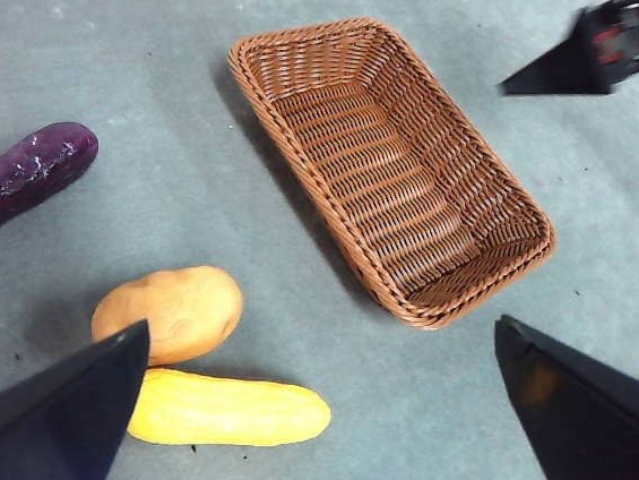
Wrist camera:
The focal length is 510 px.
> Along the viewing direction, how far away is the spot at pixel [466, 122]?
The spot at pixel [466, 122] sits 19.1 inches from the camera.
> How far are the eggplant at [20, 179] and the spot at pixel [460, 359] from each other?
The actual distance between the eggplant at [20, 179] and the spot at pixel [460, 359] is close to 14.2 inches.
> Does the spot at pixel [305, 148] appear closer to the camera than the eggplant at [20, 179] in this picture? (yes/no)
no
